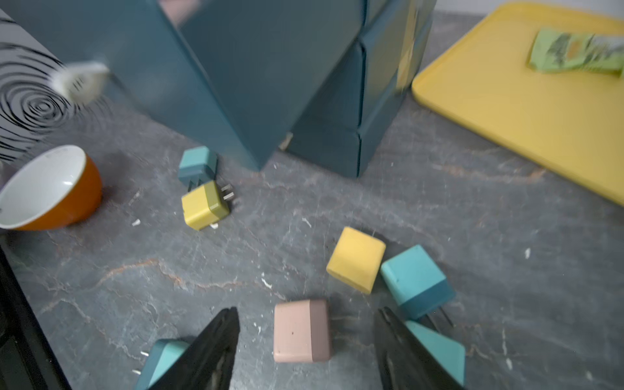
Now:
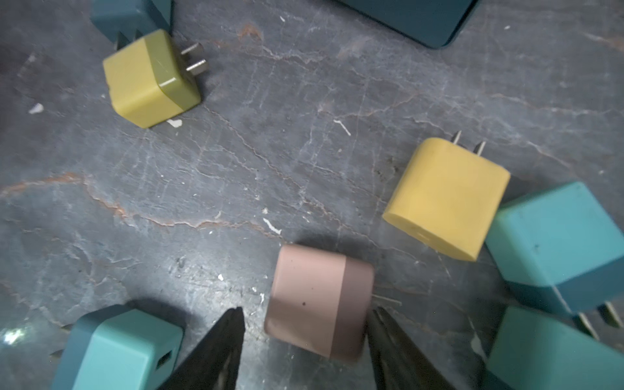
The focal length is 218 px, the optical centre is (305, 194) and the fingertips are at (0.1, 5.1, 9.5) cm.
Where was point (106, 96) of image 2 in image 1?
[177, 213]
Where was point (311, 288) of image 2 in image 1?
[294, 323]
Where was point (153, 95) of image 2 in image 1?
[205, 213]
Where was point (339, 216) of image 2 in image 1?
[305, 274]
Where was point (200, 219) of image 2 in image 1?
[225, 282]
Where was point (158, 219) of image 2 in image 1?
[200, 284]
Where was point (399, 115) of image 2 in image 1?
[337, 214]
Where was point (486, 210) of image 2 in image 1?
[373, 264]
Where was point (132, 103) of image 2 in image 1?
[194, 218]
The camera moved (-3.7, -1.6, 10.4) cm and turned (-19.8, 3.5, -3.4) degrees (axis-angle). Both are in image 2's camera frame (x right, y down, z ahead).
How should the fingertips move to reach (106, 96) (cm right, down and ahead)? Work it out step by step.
In image 1: (177, 213)
Lens distortion: small
Corrected for the turn = (177, 213) rotated by (19.8, -3.5, 3.4) degrees = (154, 127)
Disparity in x = 154 - 106 = 48 px
Pixels from centre = 154 - 305 = -151 px
Depth = (focal length * move right - pixels from centre * move ahead) / disparity = (218 * (-3.7) - (-151) * 10.4) / 48 = (-806.6 - (-1570.4)) / 48 = 763.8 / 48 = 15.9 cm
Right of the camera: about -14.5 cm
Down from the camera: about -6.7 cm
From the fingertips = (right, down, depth) - fingertips = (-14.5, -6.7, 15.9) - (0.1, 5.1, 9.5) = (-14.6, -11.8, 6.4) cm
If I closed now, would that point be between the fingertips? no
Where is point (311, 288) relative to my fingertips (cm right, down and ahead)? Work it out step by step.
In image 1: (294, 323)
Lens distortion: small, but non-square pixels can throw off triangulation
Depth by eye: about 9.9 cm
Right of the camera: about 0.3 cm
Down from the camera: about 4.0 cm
From the fingertips = (right, down, depth) - fingertips = (0.3, 4.0, 9.9) - (0.1, 5.1, 9.5) = (0.2, -1.1, 0.4) cm
If I closed now, would that point be between the fingertips? maybe
